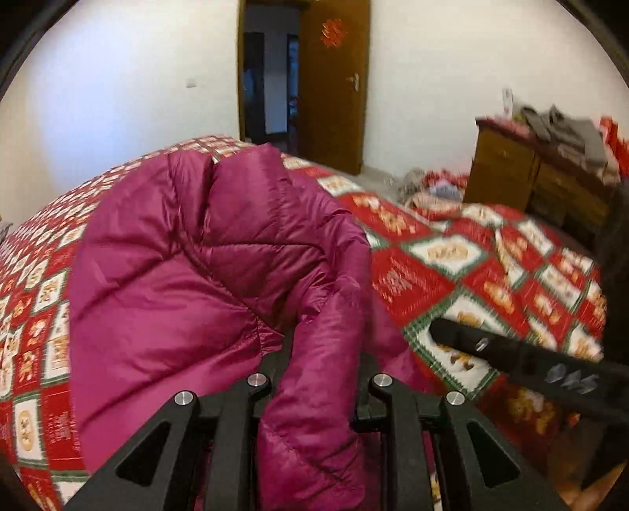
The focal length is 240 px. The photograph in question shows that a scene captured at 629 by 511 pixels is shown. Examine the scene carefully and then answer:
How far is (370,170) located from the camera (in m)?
2.031

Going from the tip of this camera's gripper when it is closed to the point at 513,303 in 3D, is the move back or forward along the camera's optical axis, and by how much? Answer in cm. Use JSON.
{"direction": "forward", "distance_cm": 5.0}

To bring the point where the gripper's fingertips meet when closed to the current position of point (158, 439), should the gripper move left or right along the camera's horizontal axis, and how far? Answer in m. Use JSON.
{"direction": "left", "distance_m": 0.045}

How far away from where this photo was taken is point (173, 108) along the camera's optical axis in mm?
1330

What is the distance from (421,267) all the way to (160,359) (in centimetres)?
23.3

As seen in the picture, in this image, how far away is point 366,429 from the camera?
65 millimetres

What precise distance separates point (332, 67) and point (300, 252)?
2.396 m

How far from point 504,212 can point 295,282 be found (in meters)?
0.416

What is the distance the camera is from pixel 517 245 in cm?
25.2

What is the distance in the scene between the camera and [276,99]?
10.196ft

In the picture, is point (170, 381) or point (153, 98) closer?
point (170, 381)

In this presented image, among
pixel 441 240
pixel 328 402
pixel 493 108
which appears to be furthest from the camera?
pixel 493 108

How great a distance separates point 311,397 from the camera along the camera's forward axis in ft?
0.205

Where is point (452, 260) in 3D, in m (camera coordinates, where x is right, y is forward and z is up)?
(0.144, 0.235, 0.013)

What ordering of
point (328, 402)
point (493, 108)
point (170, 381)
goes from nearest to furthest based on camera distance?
point (328, 402)
point (170, 381)
point (493, 108)

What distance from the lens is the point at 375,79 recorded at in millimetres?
1519

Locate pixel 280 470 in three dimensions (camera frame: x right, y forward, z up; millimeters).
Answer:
(-10, 47, -51)

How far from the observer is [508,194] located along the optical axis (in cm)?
76.1

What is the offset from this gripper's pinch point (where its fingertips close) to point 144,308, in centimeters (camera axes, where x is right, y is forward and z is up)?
(-12.8, 1.6, 0.8)

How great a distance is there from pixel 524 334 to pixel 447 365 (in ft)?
0.300

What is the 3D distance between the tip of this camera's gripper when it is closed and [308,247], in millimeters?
52

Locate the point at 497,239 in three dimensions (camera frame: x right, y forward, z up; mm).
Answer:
(237, 261, 42)

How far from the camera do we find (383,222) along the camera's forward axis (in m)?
0.295

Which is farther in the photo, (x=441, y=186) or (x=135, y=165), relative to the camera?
(x=441, y=186)

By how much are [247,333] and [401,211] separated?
0.269m

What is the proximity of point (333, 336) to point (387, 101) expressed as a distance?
2.081 m

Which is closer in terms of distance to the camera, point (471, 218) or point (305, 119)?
point (471, 218)
